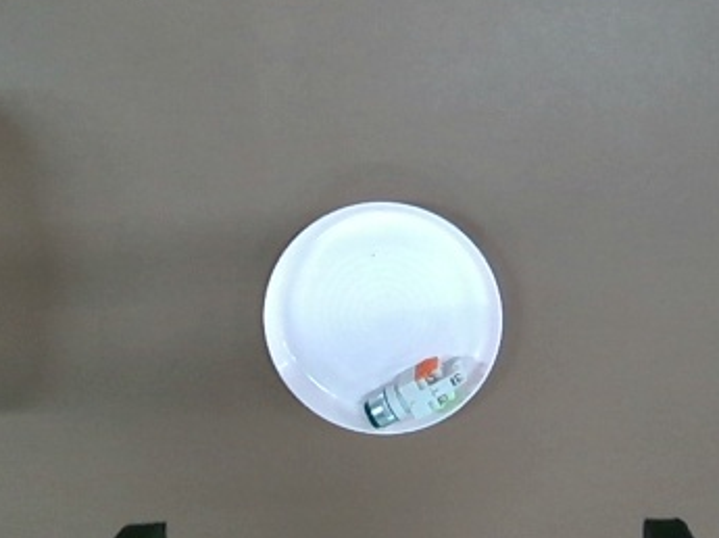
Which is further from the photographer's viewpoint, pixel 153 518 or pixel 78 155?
pixel 153 518

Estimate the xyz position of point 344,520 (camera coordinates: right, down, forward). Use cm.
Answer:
(-1.0, 20.8, 68.1)

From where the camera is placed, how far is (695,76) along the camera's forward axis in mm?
582

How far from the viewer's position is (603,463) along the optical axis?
646mm

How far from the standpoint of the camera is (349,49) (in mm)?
610

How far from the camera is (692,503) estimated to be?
0.64 meters

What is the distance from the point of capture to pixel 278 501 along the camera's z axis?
0.69m

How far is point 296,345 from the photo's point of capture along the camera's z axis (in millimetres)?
654

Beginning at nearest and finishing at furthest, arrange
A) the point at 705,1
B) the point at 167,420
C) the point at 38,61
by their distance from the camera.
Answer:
the point at 705,1 → the point at 38,61 → the point at 167,420

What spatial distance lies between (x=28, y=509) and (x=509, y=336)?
425 mm

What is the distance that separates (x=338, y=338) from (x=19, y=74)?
1.040 feet

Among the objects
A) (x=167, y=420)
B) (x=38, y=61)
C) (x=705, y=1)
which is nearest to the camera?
(x=705, y=1)

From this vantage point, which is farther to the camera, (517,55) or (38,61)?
(38,61)

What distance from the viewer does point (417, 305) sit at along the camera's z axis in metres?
0.64

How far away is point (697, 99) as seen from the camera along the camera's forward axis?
58.5cm

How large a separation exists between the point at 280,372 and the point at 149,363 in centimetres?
11.2

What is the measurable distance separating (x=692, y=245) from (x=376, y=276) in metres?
0.25

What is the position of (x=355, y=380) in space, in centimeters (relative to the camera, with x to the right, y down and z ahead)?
(-0.2, 8.9, 65.6)

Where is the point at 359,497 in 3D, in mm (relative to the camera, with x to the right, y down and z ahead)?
(2, 188, 676)

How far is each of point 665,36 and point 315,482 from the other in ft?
1.48

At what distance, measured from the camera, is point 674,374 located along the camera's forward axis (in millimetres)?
626

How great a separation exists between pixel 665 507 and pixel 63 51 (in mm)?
599
